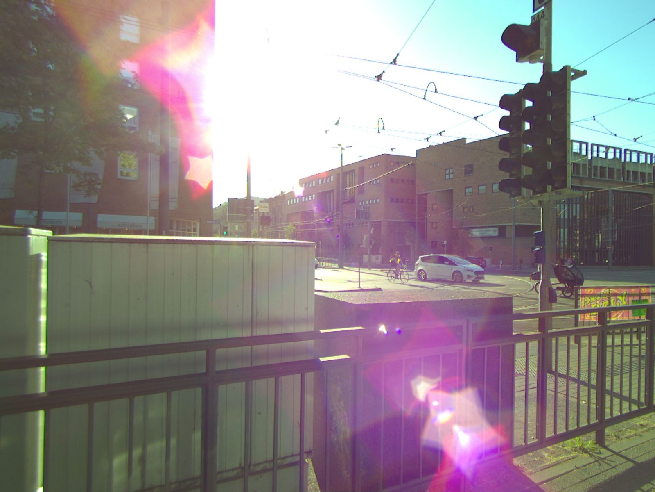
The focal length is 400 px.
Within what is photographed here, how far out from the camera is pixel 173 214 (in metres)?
27.1

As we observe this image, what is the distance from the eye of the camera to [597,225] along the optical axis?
63029 millimetres

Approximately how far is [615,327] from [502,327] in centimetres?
201

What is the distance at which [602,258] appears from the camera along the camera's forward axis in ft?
207

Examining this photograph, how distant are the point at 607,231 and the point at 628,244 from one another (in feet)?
43.6

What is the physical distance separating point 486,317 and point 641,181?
8167 centimetres

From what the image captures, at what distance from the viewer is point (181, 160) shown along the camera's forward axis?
27.2 m

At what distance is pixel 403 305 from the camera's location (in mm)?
11965

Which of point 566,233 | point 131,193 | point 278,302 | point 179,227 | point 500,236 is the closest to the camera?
point 278,302

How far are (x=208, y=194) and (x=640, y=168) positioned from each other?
7863 centimetres

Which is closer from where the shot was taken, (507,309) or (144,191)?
(507,309)

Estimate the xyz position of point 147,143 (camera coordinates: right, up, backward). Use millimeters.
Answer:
(-5896, 3233, -13575)

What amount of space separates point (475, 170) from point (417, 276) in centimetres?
4634

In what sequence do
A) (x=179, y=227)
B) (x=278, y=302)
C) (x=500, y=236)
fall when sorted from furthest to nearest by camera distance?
(x=500, y=236) > (x=179, y=227) > (x=278, y=302)

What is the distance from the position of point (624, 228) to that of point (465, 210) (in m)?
26.0

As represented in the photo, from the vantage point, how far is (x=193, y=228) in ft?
97.4

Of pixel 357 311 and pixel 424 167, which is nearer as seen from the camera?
pixel 357 311

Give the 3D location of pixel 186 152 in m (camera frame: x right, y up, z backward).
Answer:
(-9.35, 5.97, -27.43)

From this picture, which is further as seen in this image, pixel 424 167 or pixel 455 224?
pixel 424 167

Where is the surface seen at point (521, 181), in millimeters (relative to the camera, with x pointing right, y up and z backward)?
(2424, 771, -4928)

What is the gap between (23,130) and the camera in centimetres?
1179

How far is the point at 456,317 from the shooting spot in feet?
32.1

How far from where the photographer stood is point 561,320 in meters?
9.34
